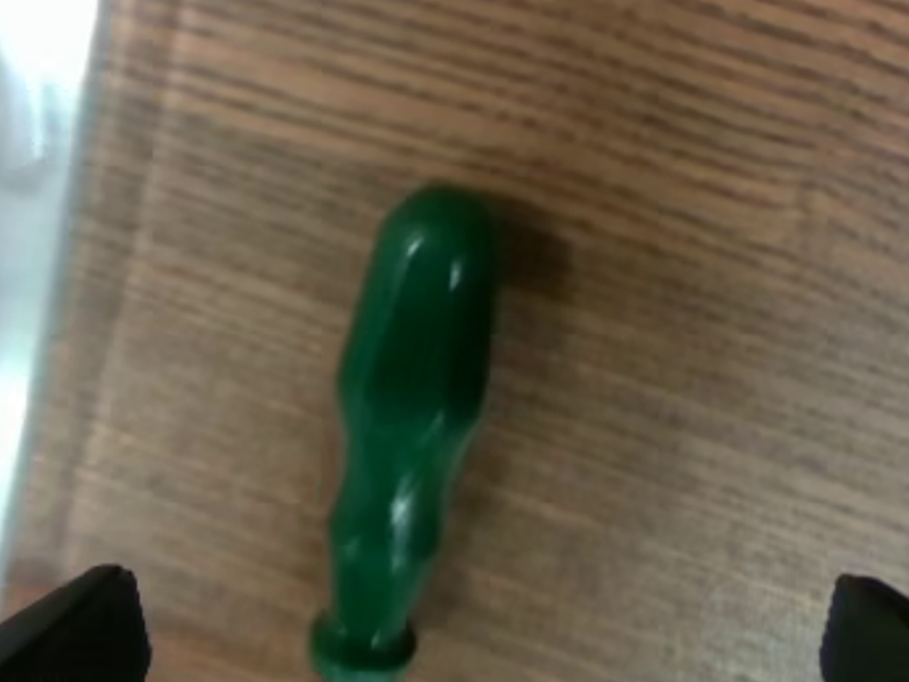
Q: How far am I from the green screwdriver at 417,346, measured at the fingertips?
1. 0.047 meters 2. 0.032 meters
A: 2
